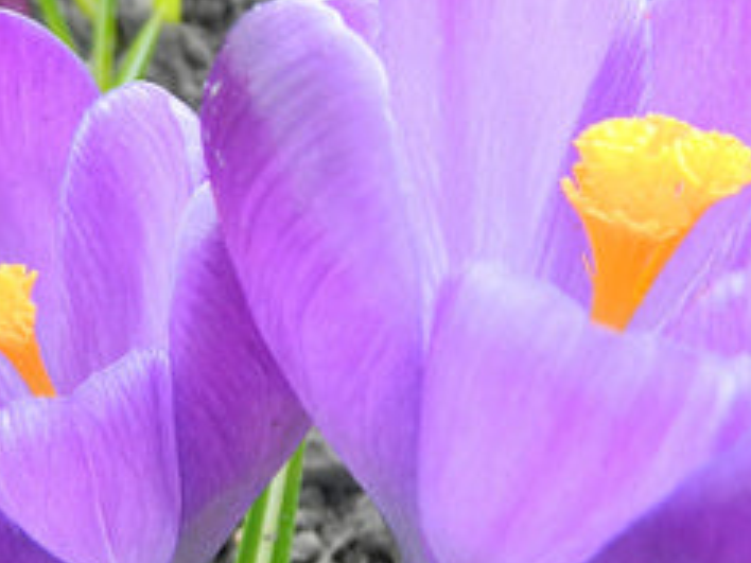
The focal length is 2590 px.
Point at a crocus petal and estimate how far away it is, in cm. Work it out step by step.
Pixel: (326, 230)
Opposite edges: (275, 1), (396, 529)
Size in pixels = √((396 - 275)² + (529 - 1)²) = 542 px
True size ≈ 3.5 cm
Depth = focal length × true size / size in pixels = 2590 × 3.5 / 542 = 16.7 cm
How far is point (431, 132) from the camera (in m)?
0.188
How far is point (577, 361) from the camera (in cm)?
15.7
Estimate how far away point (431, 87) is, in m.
0.187
